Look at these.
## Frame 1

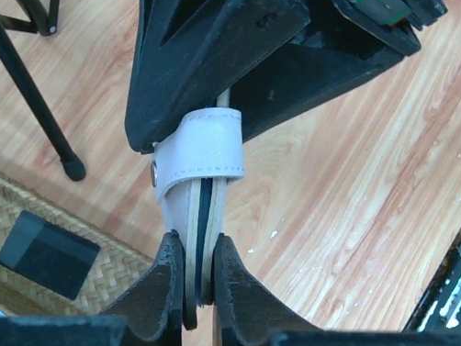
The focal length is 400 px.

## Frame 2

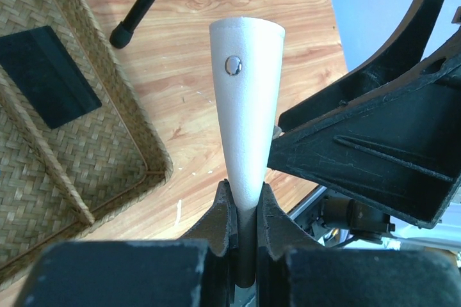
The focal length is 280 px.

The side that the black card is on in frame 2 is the left.
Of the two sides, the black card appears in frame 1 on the left.
